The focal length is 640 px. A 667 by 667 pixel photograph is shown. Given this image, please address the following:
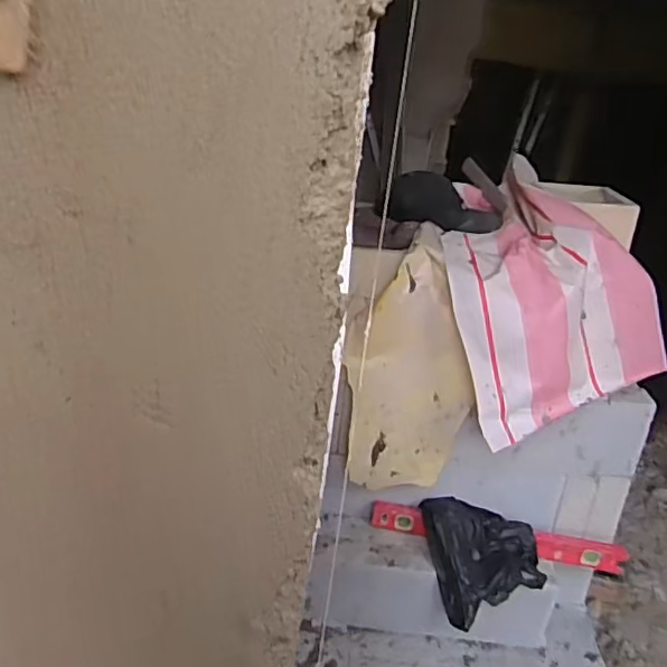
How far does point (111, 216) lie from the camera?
1.197ft

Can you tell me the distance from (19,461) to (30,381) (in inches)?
2.74

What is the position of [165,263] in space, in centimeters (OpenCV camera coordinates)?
(-9.9, -4.1, 37.6)

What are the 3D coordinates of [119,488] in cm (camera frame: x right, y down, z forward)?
(-15.2, 11.0, 45.5)

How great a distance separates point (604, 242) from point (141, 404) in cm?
108.5

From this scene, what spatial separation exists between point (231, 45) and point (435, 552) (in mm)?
1283

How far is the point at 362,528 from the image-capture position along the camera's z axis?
147.0 cm

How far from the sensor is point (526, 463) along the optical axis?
1499 millimetres

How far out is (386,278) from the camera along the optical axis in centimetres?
126.4

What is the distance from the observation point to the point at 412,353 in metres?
1.343

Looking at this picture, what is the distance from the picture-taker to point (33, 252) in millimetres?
377

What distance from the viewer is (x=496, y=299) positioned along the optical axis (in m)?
1.242

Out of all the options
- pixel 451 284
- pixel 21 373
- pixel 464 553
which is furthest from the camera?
pixel 464 553

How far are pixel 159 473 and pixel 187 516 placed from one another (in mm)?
42

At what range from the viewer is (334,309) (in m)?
0.384

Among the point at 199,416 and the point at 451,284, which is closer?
the point at 199,416

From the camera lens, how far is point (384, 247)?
1.278m

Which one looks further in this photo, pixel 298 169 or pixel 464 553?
pixel 464 553

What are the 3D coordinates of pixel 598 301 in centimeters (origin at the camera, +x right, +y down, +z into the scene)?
(53.2, -6.4, 128.6)

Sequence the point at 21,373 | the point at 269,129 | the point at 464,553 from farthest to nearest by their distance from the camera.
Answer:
the point at 464,553, the point at 21,373, the point at 269,129

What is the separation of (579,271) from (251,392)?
38.54 inches

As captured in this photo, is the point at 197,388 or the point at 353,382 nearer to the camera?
the point at 197,388

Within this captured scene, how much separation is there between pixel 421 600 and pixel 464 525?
8.38 inches
